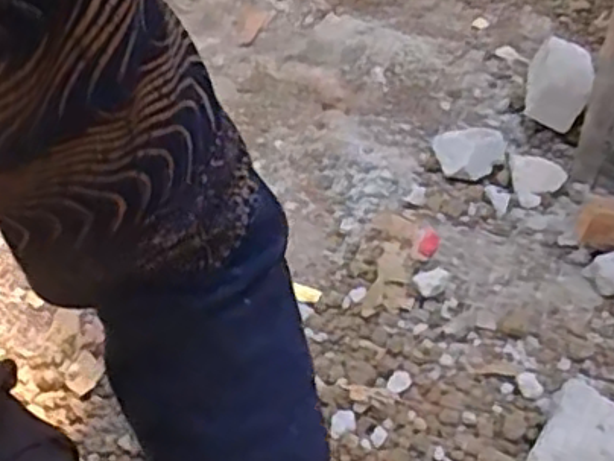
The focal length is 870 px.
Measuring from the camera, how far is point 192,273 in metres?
0.335

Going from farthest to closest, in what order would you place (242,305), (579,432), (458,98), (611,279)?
(458,98) > (611,279) > (579,432) > (242,305)

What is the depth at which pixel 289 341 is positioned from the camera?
36.9 cm

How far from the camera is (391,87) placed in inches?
33.99

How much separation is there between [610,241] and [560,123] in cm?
16.5

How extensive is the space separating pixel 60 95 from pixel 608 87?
50.4 cm

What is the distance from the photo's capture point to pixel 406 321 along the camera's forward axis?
67.5 cm

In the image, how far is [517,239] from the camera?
723 millimetres

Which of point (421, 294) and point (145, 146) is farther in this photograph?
point (421, 294)

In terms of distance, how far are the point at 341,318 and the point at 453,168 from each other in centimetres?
18.5

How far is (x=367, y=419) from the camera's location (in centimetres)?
62.4

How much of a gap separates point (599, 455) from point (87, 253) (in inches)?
15.37

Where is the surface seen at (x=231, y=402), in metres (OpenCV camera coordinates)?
(-0.030, 0.069, 0.348)

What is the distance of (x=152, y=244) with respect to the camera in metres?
0.311

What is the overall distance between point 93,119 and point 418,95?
61.7 cm

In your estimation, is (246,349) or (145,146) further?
(246,349)

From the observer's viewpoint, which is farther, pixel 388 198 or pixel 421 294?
pixel 388 198

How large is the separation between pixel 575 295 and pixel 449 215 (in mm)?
128

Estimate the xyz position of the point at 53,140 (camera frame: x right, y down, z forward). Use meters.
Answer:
(-0.079, -0.028, 0.268)

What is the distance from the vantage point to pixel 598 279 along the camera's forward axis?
662 mm

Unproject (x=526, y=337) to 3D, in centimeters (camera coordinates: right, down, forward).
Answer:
(16.4, 8.0, 65.5)

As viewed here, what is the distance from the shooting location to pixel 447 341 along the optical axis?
660 mm

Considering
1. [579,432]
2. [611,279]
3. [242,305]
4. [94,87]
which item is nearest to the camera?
[94,87]
